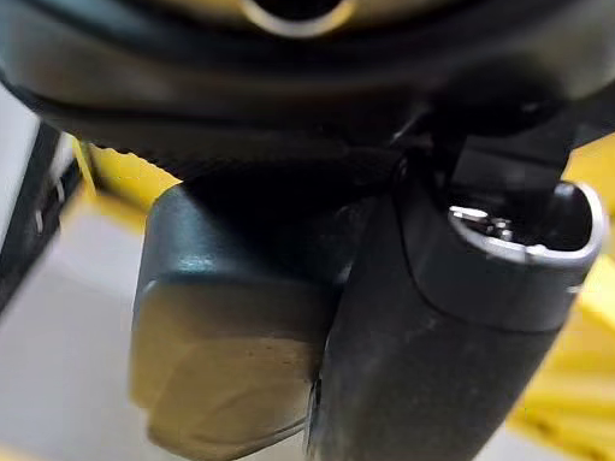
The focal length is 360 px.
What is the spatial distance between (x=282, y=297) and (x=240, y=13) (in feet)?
0.175

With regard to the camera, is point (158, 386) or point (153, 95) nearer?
point (153, 95)

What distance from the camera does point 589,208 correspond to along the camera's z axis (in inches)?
2.53

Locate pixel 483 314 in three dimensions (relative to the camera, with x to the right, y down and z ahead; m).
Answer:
(0.031, 0.015, 0.064)

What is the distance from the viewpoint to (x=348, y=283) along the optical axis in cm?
7.8

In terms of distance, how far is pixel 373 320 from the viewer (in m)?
0.072

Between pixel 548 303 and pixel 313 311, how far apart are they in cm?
4.5

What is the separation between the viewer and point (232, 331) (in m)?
0.082

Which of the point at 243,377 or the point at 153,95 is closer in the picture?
the point at 153,95

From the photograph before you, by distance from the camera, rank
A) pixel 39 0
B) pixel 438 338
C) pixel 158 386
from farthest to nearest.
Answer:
1. pixel 158 386
2. pixel 438 338
3. pixel 39 0

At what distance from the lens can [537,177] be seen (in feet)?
0.204

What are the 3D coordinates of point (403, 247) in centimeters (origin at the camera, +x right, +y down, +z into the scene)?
(1.8, 0.3, 6.7)

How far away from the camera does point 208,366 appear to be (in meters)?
0.088

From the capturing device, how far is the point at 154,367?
9.1 cm

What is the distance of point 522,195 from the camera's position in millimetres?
63

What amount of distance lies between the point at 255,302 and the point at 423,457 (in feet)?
0.159

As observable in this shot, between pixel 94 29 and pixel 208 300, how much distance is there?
0.173ft

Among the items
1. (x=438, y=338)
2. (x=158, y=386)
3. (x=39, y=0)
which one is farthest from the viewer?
(x=158, y=386)

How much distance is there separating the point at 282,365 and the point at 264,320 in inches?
0.58

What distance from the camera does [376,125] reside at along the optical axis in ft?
0.200

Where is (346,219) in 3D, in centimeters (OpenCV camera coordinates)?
(0.9, -0.2, 8.6)

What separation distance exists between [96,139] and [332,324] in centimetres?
5.9

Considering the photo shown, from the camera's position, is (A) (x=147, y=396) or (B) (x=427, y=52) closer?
(B) (x=427, y=52)
